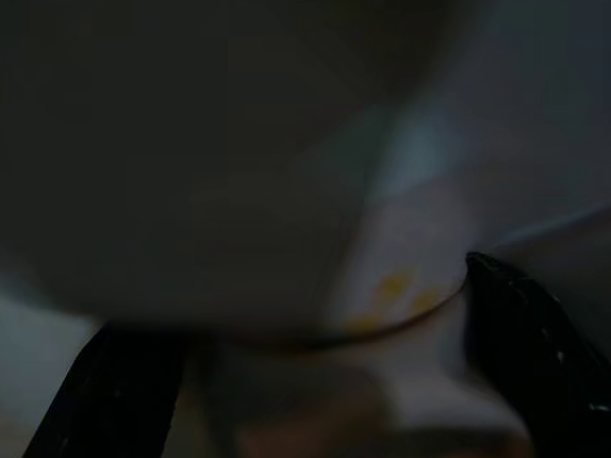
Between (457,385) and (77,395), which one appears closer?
(77,395)

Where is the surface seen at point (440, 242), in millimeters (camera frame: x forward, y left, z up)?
(91, -28, -3)

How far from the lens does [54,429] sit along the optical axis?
0.215 ft

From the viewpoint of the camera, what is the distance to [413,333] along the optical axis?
0.313 ft

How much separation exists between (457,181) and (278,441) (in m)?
0.065

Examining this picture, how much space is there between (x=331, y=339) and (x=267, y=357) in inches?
0.57

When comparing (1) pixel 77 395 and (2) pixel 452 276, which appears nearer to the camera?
(1) pixel 77 395

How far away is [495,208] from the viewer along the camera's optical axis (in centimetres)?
9.1

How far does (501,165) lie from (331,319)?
0.151 feet

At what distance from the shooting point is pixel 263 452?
0.090 meters

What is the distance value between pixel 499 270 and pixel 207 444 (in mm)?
71

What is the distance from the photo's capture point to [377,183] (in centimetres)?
8.0

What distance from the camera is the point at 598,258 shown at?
0.304 feet

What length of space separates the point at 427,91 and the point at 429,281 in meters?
0.041

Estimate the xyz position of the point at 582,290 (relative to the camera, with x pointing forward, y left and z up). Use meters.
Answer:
(0.095, -0.061, -0.013)

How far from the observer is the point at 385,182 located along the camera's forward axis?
0.265 feet

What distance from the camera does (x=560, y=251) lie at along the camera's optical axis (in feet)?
0.313

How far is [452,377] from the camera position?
0.312 ft

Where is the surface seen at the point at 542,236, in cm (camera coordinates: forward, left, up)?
(9.5, -5.2, -0.2)

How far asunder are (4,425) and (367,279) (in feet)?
0.266
